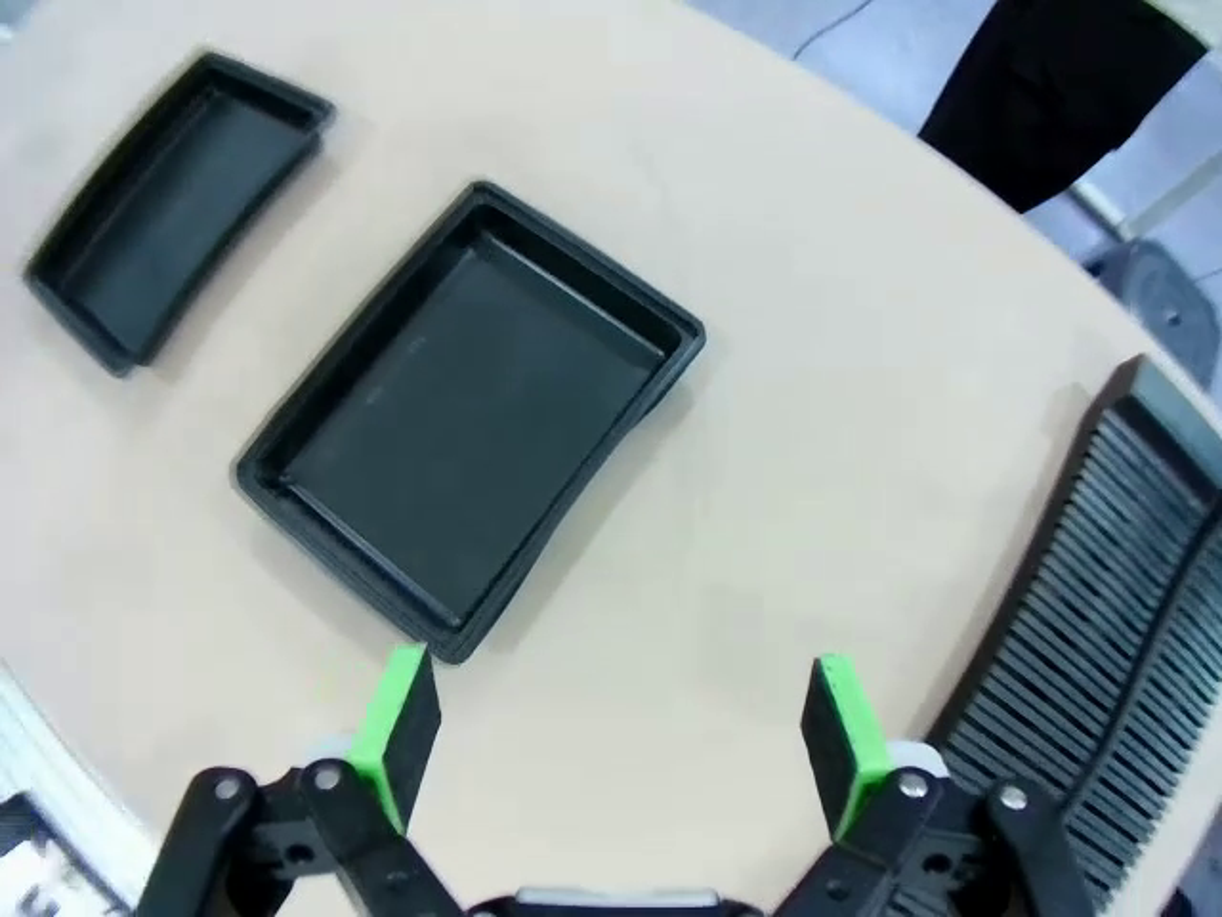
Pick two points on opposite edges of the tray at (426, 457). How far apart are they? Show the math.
True size: about 18.6 cm
Edges: (340, 576), (587, 247)
Size in pixels = sqrt((587 - 340)^2 + (576 - 247)^2) = 411 px
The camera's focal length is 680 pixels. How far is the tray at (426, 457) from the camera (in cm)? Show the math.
Distance from the camera = focal length * true size / size in pixels = 680 * 18.6 / 411 = 30.8 cm
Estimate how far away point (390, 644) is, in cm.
30.2
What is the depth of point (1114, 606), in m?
0.30
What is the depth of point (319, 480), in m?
0.31
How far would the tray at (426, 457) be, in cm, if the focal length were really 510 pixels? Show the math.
Distance from the camera = focal length * true size / size in pixels = 510 * 18.6 / 411 = 23.1 cm
